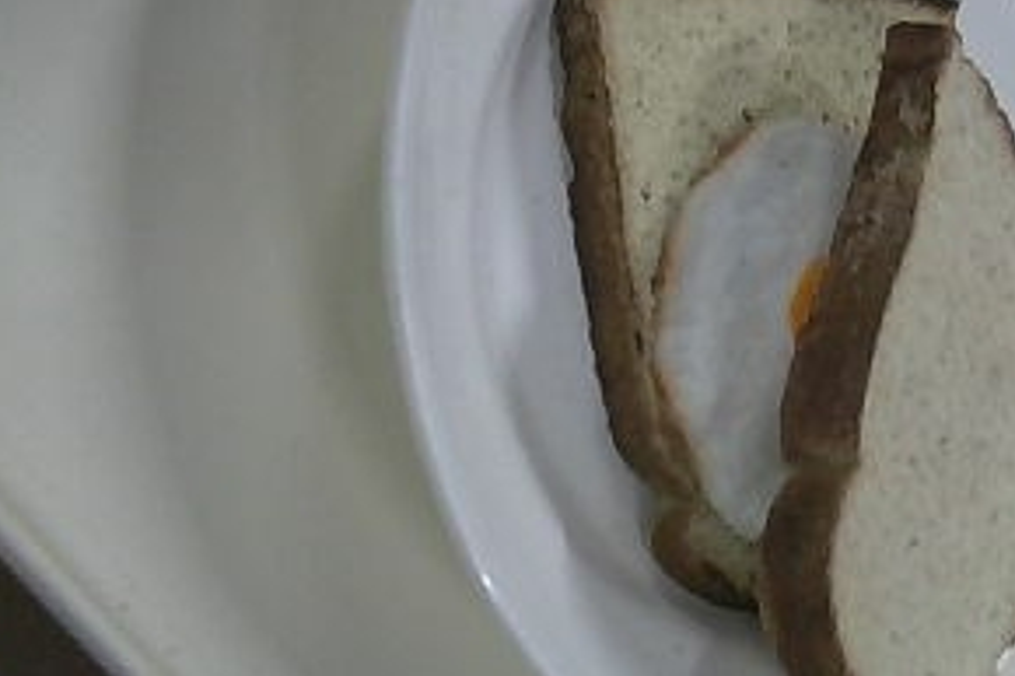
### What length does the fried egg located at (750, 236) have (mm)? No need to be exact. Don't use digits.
Sixty-four millimetres

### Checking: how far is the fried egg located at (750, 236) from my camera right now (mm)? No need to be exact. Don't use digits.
Two hundred eighty millimetres

